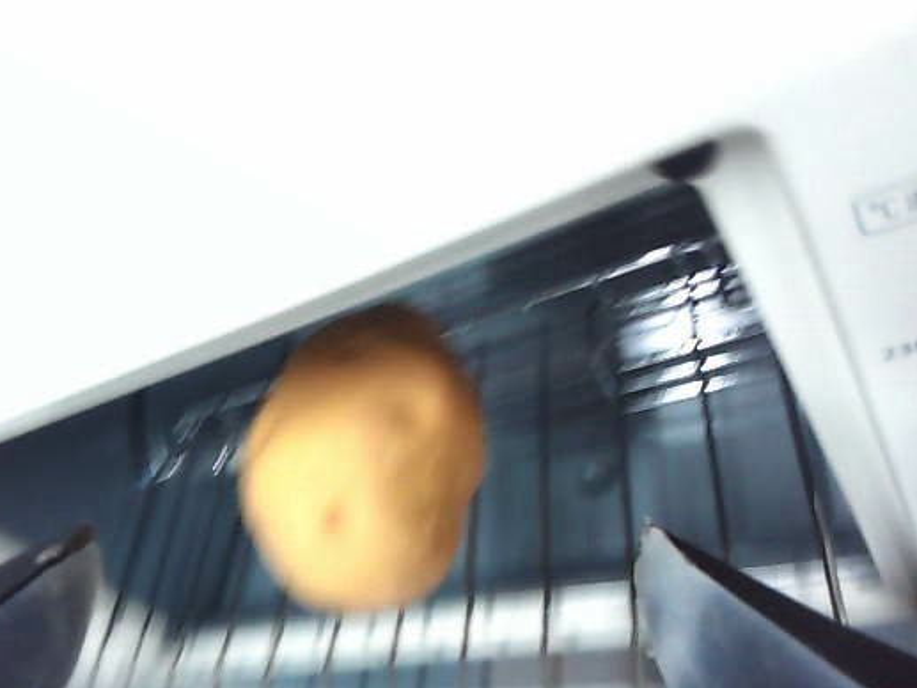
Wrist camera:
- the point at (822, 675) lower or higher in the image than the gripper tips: lower
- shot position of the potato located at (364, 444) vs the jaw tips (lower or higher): higher
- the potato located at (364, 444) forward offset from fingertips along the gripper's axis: 2 inches
